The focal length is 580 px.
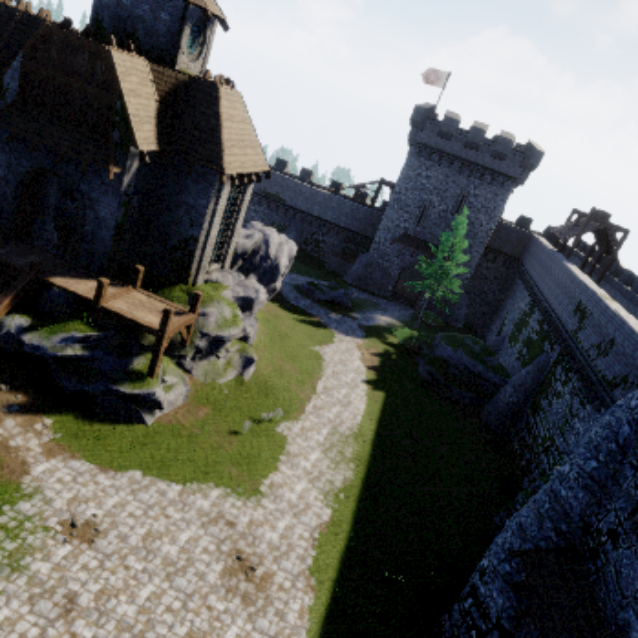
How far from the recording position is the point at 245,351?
1178 inches

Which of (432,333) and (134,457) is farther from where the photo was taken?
(432,333)

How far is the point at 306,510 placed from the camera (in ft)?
73.5

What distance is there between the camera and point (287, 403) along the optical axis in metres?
30.3

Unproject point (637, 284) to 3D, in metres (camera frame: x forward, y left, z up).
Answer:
(39.55, -20.37, 2.01)

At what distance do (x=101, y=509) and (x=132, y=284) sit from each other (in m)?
11.1

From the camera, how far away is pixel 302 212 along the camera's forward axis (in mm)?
62763

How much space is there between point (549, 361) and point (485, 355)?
5449mm

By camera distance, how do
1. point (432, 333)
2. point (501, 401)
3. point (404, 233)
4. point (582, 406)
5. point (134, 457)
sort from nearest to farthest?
point (134, 457)
point (582, 406)
point (501, 401)
point (432, 333)
point (404, 233)

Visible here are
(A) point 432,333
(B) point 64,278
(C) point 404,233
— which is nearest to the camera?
(B) point 64,278

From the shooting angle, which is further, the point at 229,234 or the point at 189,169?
the point at 229,234

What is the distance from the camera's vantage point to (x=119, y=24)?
26.5 meters

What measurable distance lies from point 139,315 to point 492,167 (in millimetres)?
40267

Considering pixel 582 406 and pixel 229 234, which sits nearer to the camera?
pixel 582 406

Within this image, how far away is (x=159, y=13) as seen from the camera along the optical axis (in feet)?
87.0

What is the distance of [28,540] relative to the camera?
16.2 meters

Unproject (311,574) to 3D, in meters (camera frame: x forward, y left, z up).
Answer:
(19.28, 0.28, -8.81)

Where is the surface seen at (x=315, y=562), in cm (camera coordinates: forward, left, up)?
(1992, 16, -863)

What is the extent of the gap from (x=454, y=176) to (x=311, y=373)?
29.5 meters

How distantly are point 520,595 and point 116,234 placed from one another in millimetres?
21007

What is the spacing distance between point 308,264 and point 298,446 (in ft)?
117

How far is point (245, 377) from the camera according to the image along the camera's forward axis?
29.9 m

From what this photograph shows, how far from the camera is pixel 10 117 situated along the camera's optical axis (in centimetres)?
2458
